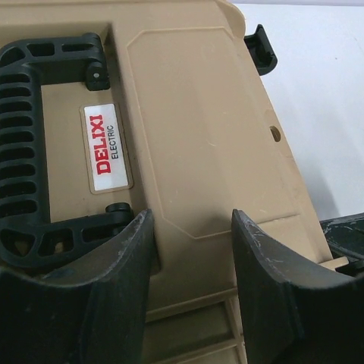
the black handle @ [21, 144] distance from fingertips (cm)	9.8
